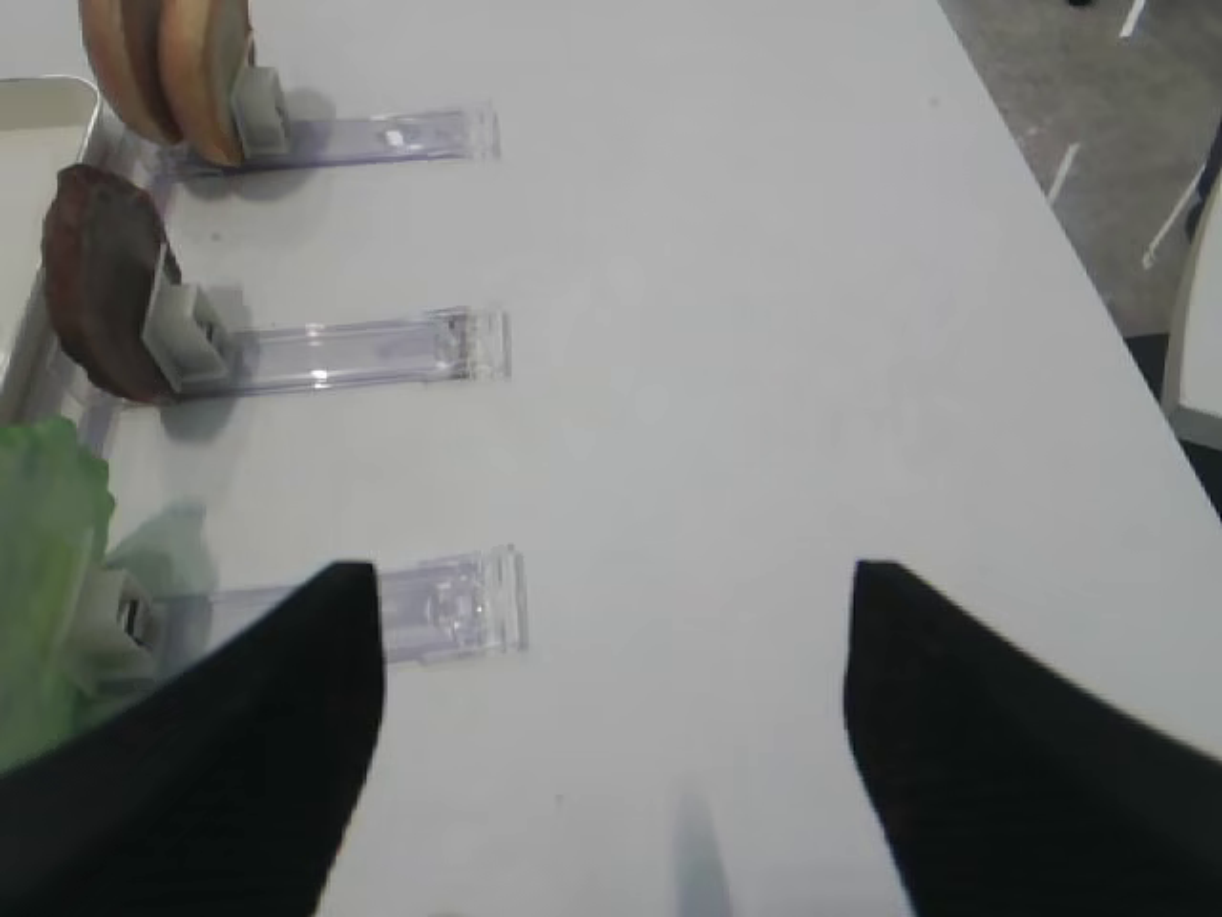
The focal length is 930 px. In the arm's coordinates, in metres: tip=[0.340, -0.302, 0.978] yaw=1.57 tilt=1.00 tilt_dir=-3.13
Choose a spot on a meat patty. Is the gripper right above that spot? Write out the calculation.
Meat patty: at (105, 281)
Where the gripper would land: (626, 898)
Offset right in the image ≈ -0.184 m
Offset up in the image ≈ 0.190 m
Image right, in the arm's axes = (cos(yaw), sin(yaw)) = (cos(1.57), sin(1.57)) = (0.001, 1.000)
Image up, in the arm's axes = (-sin(yaw), cos(yaw)) = (-1.000, 0.001)
Move = offset right × image right + offset up × image up = -0.184 × (0.001, 1.000) + 0.190 × (-1.000, 0.001) = (-0.190, -0.184) m
New position = tip + move = (0.340, -0.302) + (-0.190, -0.184) = (0.150, -0.486) m
Distance to move = √((-0.190)² + (-0.184)²) = 0.264 m
Lined up (within 0.02 m)? 0.264 ≥ 0.02, so no
